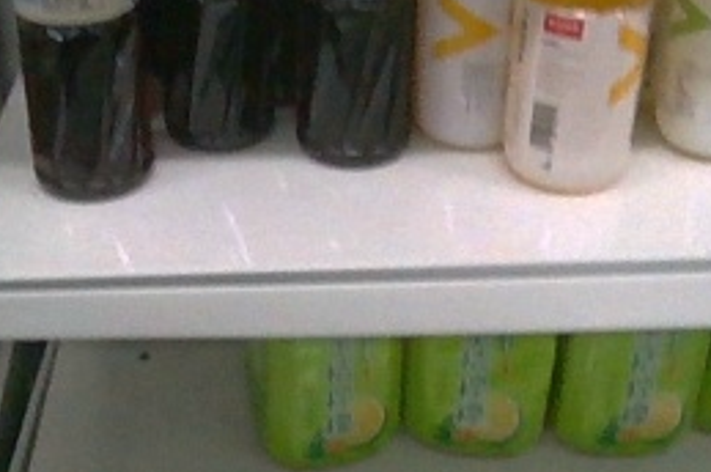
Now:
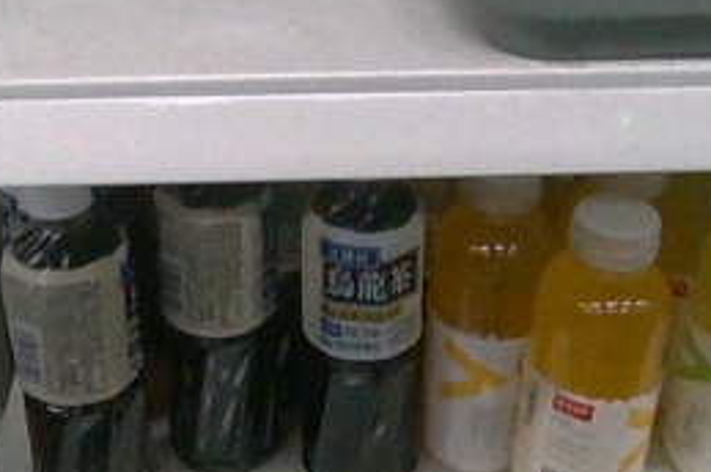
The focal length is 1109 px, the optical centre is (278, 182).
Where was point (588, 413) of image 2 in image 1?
[579, 29]
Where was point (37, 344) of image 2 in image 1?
out of view
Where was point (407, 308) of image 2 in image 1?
out of view
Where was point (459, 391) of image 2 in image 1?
[452, 48]
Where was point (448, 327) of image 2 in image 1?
out of view
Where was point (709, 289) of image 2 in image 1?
out of view
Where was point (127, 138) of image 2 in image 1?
out of view
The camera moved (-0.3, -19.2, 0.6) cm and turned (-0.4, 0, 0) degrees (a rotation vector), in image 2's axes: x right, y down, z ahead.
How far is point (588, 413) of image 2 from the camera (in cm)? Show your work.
Match in image 1: (579, 29)
Lens distortion: small
With the camera's turn undone = (579, 29) rotated by (0.4, 0, 0) degrees = (579, 21)
Parallax in y = 21 − 413 = -392 px
Pixels from centre = 21 − 182 = -161 px
Depth = (focal length × move down − pixels from centre × move ahead) ÷ parallax = (1109 × (-19.2) − (-161) × 0.6) ÷ (-392) = (-21292.8 − (-96.6)) ÷ (-392) = -21196.2 ÷ (-392) = 54.1 cm
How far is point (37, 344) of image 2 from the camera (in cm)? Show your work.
Match in image 1: out of view, so can't triangulate
Depth ≈ 52.7 cm
